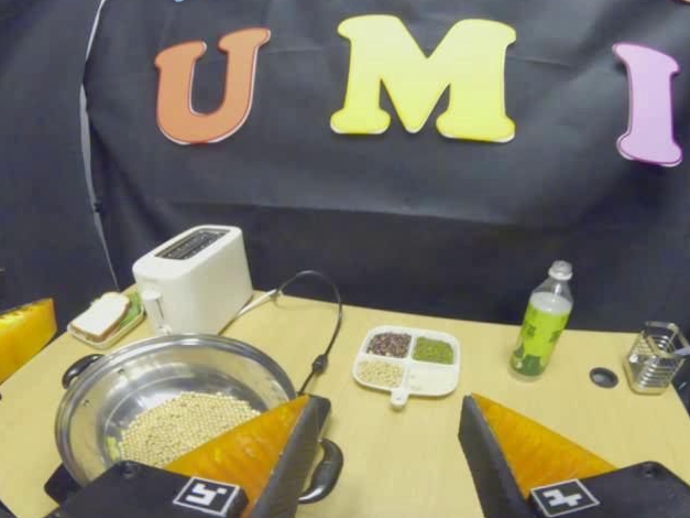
- the green bottle at pixel column 541, row 321 depth: 16.8 inches
- the spot at column 110, row 106 camera distance: 27.7 inches
- range to the pot at pixel column 170, row 401: 13.7 inches
- the spot at column 614, row 140 depth estimate: 20.9 inches
- the spot at column 469, row 152 distance from viewpoint: 24.7 inches
